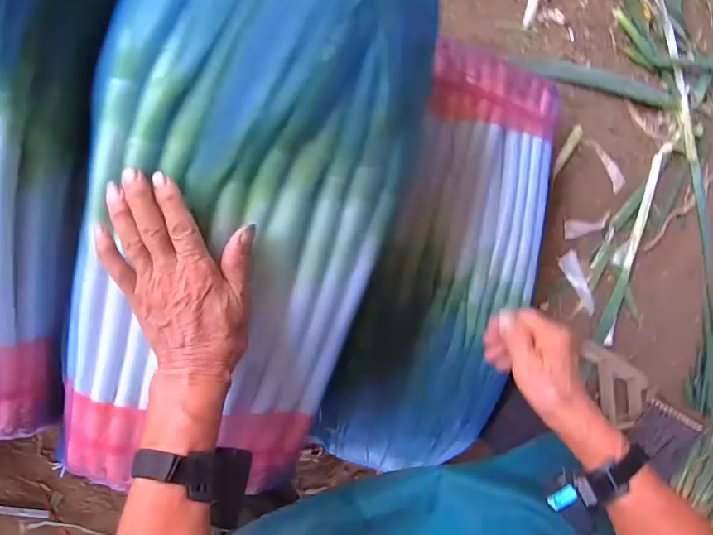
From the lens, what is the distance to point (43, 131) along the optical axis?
38.2cm

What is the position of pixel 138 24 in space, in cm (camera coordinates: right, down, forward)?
(-17.2, -19.6, 35.0)

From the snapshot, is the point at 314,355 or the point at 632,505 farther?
the point at 314,355

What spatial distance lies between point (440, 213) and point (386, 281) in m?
0.12

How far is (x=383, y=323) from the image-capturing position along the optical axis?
69.5 centimetres

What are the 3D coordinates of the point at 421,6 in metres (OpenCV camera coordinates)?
(0.061, -0.231, 0.410)

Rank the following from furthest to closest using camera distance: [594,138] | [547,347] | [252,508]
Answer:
[594,138] > [252,508] > [547,347]

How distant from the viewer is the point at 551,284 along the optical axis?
41.02 inches

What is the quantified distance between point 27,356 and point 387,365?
46.3 cm

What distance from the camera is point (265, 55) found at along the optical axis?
0.36m

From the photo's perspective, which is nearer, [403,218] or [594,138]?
[403,218]

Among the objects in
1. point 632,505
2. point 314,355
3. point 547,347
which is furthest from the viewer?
point 314,355

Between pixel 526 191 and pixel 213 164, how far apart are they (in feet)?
1.69

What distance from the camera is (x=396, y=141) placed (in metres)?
0.44

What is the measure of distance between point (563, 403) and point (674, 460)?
2.973ft

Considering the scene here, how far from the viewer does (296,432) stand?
1.708 feet

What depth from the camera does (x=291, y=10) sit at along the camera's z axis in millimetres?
350

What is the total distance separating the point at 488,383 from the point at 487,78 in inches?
17.65

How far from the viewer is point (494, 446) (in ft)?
2.49

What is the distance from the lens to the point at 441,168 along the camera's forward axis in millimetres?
683

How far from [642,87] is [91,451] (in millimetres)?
1196

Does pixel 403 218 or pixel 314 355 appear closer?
pixel 314 355

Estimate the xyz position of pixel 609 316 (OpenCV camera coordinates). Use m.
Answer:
(0.596, 0.115, 1.092)
